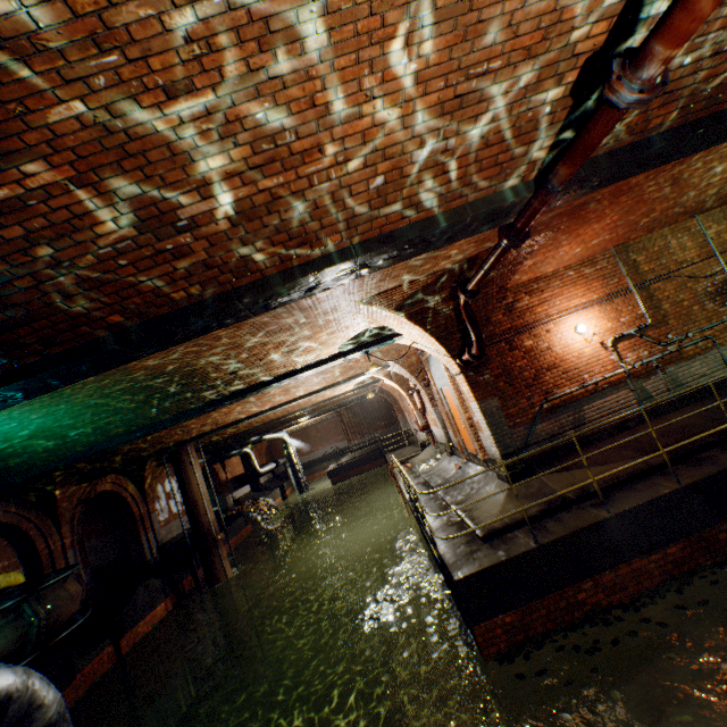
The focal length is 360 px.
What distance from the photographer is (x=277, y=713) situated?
39.5 feet

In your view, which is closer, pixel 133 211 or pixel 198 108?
pixel 198 108

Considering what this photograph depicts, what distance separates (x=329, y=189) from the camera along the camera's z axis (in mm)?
2967

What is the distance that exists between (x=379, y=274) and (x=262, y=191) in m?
2.86

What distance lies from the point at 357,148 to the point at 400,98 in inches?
17.0

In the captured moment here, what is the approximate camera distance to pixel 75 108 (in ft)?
6.11

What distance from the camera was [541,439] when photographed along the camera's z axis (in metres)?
8.14

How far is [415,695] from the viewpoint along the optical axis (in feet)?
34.2

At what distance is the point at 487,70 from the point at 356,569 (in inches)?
936

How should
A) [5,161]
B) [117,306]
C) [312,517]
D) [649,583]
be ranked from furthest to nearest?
[312,517], [649,583], [117,306], [5,161]

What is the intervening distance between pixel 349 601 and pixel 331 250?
19.5 m

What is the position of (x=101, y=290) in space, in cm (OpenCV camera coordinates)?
(-220, -62, 305)

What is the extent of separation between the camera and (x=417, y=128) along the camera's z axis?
2758 millimetres

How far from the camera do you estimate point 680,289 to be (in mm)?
8633

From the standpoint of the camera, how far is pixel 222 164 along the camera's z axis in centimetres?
246

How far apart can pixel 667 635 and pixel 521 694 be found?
2.39m

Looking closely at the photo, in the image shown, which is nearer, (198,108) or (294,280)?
(198,108)

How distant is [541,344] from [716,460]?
3607mm

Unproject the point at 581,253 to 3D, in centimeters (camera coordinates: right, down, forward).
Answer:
(507, -256, 848)

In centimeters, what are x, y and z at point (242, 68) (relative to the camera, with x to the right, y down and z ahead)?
(-66, -160, 197)

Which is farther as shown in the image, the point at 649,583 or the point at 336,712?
the point at 336,712

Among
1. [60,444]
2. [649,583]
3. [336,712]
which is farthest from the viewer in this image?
[336,712]

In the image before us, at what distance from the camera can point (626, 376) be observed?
8211 mm
